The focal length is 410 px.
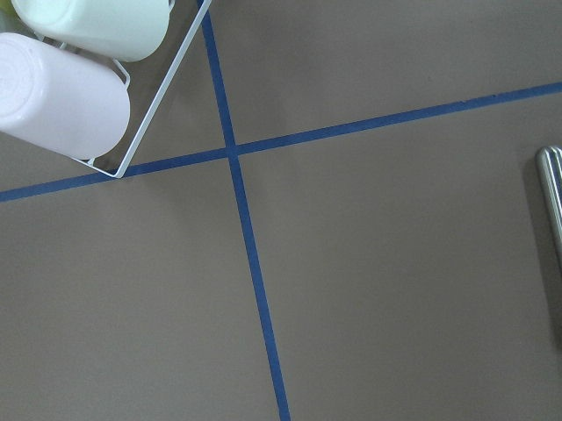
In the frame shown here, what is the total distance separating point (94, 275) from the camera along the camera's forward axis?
15.54 inches

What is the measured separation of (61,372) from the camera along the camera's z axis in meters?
0.392

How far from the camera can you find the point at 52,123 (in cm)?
25.1

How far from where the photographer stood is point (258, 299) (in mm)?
397

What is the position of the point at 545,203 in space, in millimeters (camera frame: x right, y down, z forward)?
(259, -9, 400)

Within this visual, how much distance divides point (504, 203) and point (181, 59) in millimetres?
348

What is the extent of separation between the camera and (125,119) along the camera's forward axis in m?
0.305

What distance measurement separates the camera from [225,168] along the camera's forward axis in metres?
0.399

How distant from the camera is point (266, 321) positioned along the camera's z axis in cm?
39.7

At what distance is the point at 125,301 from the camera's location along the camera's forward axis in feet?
1.295

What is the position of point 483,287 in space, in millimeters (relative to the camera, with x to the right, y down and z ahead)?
(198, 73, 401)

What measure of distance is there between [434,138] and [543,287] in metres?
0.183

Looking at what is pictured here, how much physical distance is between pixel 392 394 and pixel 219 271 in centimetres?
20.7

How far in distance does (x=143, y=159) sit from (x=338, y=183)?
19.2 centimetres

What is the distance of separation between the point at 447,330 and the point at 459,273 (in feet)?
0.187

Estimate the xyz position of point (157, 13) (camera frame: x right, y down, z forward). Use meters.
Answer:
(-0.091, -0.146, 0.298)

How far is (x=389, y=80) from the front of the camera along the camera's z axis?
15.89 inches

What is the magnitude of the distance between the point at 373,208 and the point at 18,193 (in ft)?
1.135
